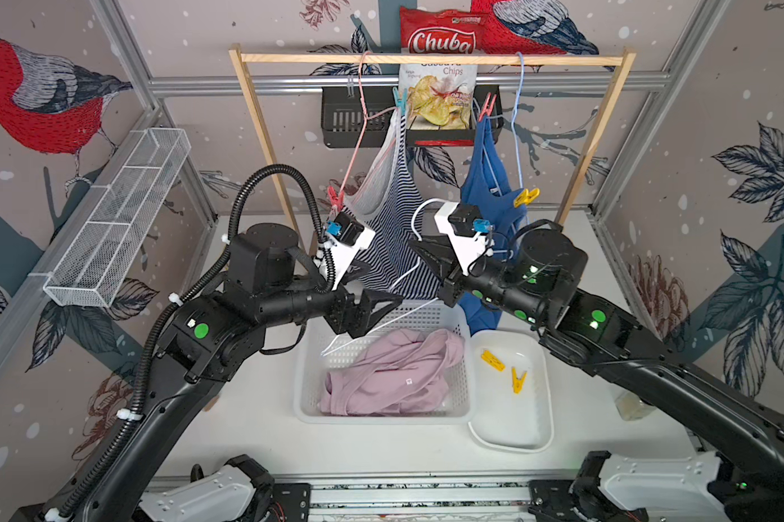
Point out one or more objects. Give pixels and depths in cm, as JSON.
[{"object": "pink tank top", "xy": [406, 368], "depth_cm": 86.1}, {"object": "pink wire hanger", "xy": [364, 122], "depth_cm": 69.7}, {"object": "yellow clothespin on blue top", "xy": [526, 199], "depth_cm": 64.2}, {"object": "white plastic tray", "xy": [508, 370], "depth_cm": 91.8}]
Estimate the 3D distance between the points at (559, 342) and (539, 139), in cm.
81.9
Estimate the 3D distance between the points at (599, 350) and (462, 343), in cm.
41.5
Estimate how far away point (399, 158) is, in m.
0.882
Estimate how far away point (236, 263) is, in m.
0.434
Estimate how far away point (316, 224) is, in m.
0.490
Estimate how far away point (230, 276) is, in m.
0.447
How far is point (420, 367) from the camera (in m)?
0.862
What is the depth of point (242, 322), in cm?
42.6
